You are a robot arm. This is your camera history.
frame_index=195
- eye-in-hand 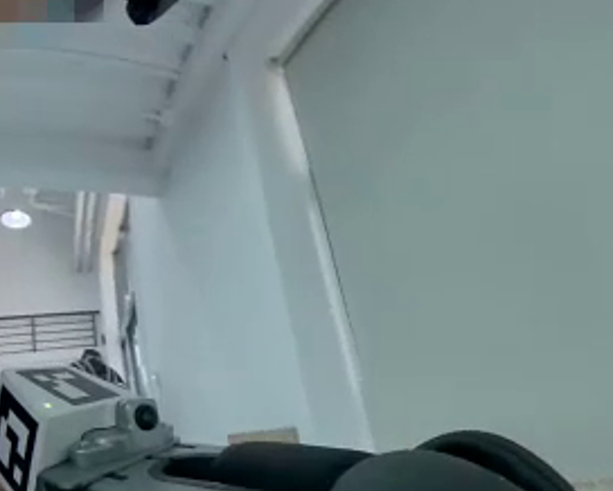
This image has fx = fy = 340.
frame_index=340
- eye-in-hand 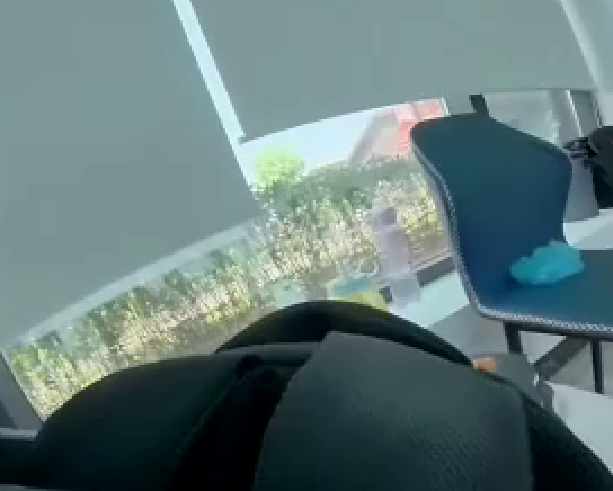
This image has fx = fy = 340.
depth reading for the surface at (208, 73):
2.9 ft.
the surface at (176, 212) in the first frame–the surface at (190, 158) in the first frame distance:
1.1 ft.
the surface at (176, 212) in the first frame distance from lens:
6.9 ft.
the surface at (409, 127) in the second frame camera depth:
4.2 ft.
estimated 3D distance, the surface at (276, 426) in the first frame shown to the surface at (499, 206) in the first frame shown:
3.3 ft.
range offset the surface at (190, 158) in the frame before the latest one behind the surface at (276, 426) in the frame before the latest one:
2.9 ft.
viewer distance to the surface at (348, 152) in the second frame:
4.0 ft.
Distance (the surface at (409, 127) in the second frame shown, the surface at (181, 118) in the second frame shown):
2.7 ft.
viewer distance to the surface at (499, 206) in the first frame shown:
2.6 ft.
